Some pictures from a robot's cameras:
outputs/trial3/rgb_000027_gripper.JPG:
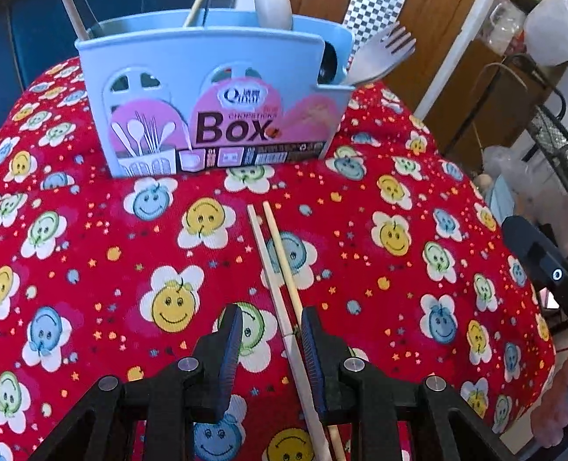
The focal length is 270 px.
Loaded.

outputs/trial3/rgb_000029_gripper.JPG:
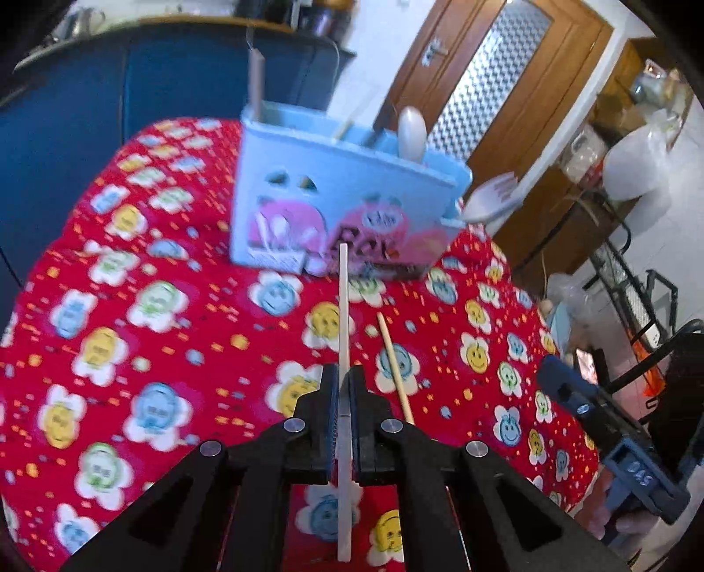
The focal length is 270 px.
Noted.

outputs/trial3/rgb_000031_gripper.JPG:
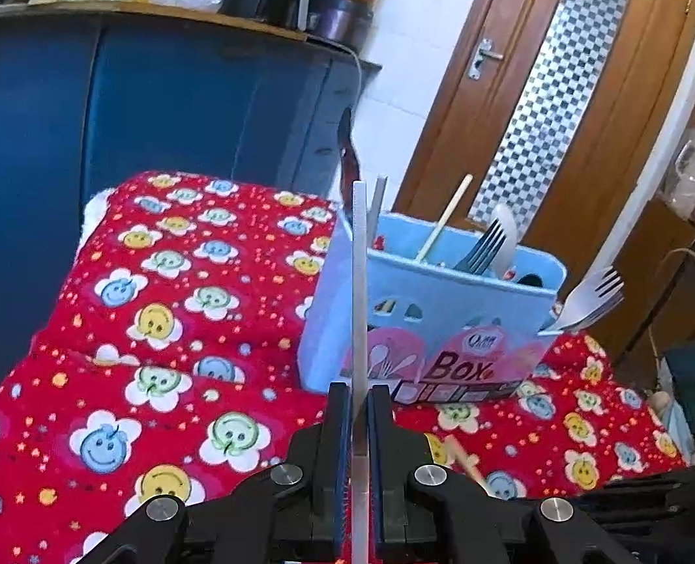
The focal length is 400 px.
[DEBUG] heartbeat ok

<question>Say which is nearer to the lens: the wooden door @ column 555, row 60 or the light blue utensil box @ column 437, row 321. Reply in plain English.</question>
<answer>The light blue utensil box, by the look of it.</answer>
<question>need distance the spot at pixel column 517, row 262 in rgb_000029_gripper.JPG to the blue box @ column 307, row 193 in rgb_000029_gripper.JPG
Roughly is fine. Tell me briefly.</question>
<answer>1.21 meters</answer>
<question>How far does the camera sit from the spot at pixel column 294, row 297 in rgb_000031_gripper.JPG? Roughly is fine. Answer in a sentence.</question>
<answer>It's about 0.33 meters away.</answer>
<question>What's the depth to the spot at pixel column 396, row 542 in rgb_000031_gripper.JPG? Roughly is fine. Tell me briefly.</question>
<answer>0.06 meters, roughly.</answer>
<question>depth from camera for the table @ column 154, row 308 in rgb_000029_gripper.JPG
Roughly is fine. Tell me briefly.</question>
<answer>Approximately 0.15 meters.</answer>
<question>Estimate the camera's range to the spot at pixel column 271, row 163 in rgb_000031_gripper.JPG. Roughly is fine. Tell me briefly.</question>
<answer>Estimated at 1.17 meters.</answer>
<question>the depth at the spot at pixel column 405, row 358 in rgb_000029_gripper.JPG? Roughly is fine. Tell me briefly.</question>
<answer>Approximately 0.19 meters.</answer>
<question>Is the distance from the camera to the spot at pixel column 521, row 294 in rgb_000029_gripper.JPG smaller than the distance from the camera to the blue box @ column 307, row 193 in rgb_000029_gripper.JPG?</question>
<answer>No.</answer>
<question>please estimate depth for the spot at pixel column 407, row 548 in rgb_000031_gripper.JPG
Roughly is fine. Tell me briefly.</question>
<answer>About 0.06 meters from the camera.</answer>
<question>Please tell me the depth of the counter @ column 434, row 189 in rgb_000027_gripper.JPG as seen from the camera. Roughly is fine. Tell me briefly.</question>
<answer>Close to 0.25 meters.</answer>
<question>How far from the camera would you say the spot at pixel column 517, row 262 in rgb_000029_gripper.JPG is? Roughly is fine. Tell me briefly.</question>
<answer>1.06 meters, roughly.</answer>
